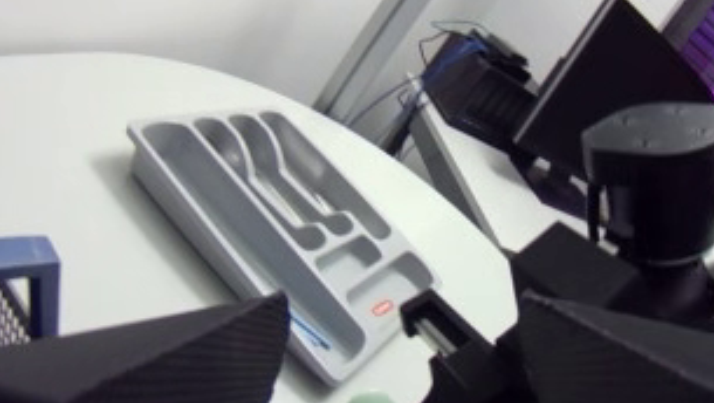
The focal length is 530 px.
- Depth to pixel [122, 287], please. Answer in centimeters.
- 45.8 centimeters.
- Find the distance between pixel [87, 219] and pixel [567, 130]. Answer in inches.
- 43.7 inches.
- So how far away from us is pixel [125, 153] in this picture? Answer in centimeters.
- 60.1 centimeters.
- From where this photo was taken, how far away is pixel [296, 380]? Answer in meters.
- 0.490 meters.
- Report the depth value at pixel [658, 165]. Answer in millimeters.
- 179 millimeters.
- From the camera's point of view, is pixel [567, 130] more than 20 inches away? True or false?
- True.
